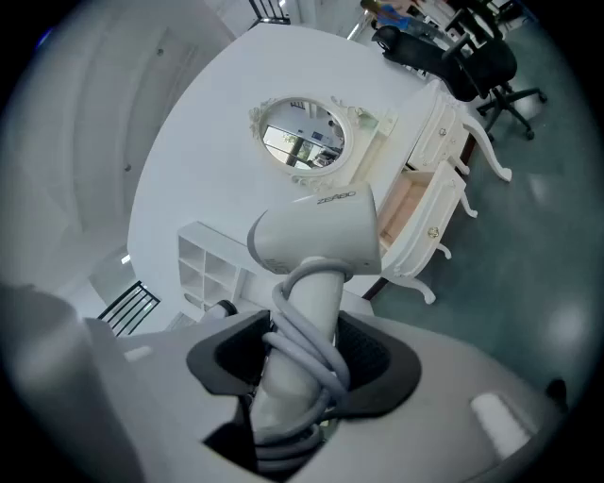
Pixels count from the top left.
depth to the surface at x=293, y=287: 80 mm.
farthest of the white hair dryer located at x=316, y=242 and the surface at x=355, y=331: The white hair dryer located at x=316, y=242.
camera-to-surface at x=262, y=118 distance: 729 mm.
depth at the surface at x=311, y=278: 78 mm.
